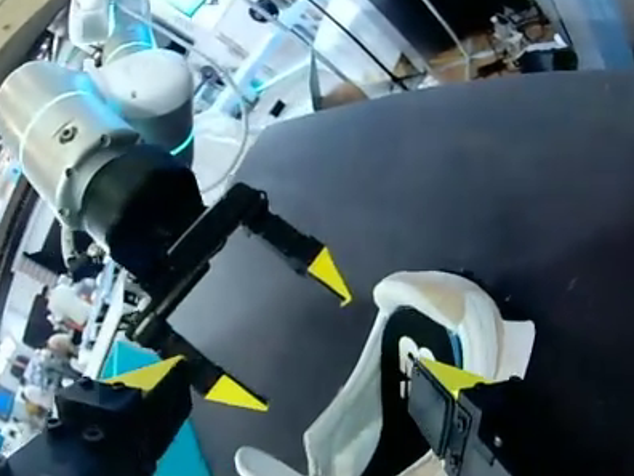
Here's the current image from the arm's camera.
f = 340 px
[INFO] sensor-to-shoe seen at (346,427) distance: 7.6 in.
[INFO] the point at (170,374) depth from viewpoint: 3.6 in.
[INFO] camera depth of the point at (479,451): 2.3 in.
[INFO] the point at (288,112) vs the point at (373,403) depth delta: 124.2 in.
[INFO] range the shoe seen at (346,427) to the point at (170,374): 5.7 in.
[INFO] the point at (469,207) camera distance: 12.1 in.
[INFO] lens-to-point at (232,31) distance: 145.5 in.
[INFO] distance camera to the point at (143,186): 5.9 in.
